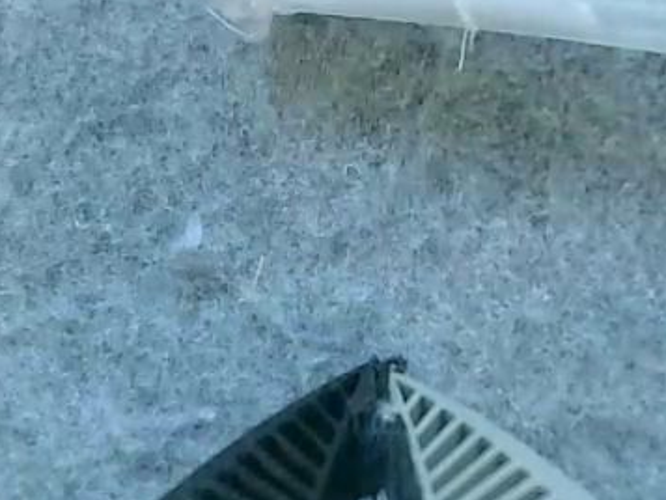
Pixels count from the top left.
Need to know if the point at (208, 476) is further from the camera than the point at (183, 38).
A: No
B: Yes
A
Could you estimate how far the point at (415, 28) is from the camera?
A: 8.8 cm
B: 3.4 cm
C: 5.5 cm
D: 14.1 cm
D
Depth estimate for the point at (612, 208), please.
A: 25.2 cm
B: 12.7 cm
B
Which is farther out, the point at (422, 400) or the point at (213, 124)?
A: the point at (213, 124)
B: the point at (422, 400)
A
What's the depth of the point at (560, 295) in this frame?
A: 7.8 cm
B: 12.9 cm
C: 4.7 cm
B
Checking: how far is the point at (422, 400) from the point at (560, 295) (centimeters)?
2.9 cm.
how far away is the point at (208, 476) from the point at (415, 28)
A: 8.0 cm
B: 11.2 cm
A
